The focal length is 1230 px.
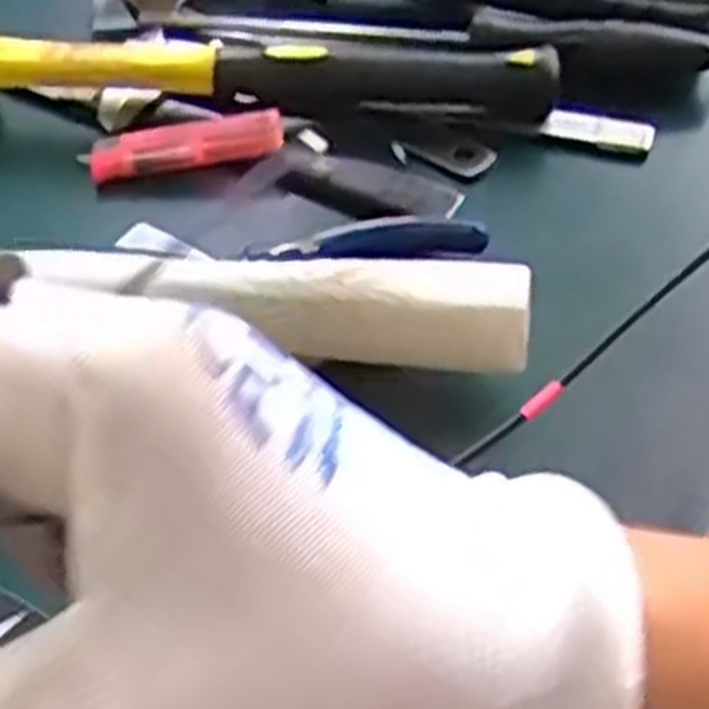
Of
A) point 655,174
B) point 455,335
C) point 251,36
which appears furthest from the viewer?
point 251,36

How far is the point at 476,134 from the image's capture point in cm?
51.3

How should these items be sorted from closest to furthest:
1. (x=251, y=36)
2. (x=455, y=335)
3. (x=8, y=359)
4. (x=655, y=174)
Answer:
(x=8, y=359) < (x=455, y=335) < (x=655, y=174) < (x=251, y=36)

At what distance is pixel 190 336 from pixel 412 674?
0.060 metres

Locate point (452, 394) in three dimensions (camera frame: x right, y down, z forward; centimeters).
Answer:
(3.3, 1.4, 41.7)

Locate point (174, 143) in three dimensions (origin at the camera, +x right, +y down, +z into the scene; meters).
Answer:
(-0.073, -0.085, 0.504)

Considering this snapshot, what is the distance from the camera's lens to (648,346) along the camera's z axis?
455mm

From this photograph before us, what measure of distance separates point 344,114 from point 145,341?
0.359m

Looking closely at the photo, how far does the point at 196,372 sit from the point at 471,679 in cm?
6.2

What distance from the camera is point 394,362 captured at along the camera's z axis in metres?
0.412

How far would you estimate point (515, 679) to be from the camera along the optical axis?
185 millimetres

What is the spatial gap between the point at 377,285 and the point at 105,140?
0.543 ft

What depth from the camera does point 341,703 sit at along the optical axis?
177 millimetres

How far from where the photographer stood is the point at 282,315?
40.9cm

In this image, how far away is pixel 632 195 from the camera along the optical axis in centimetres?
50.5

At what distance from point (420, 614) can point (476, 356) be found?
231 millimetres

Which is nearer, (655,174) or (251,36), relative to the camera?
(655,174)

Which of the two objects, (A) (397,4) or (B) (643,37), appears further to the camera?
(A) (397,4)

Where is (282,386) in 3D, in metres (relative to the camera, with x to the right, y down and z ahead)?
(-0.011, 0.005, 0.184)

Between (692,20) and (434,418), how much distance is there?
0.227m

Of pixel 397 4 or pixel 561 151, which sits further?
pixel 397 4

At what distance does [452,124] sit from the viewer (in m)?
0.514

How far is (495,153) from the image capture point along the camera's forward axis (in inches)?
19.80
